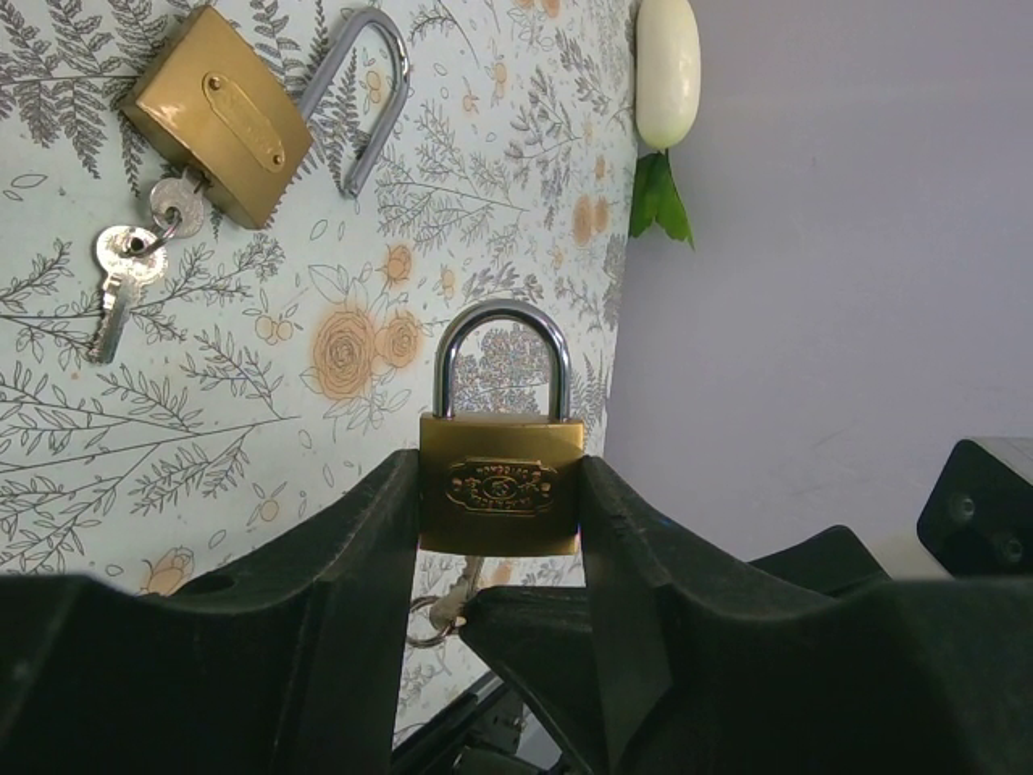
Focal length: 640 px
From the gripper camera's point of view, where exactly is the silver shackle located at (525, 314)? Please answer with x, y, z in cm using the axes x right, y down, z forward.

(0.5, -1.8, 14.1)

Can you work out the 3D position of the key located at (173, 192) relative to the camera? Please use x right, y down, z forward and give the numbers in cm.

(-10.7, -6.5, 20.2)

Report x, y, z in cm for the brass padlock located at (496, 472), relative to the camera, with axes x right, y down, z forward.

(-0.2, 1.7, 13.8)

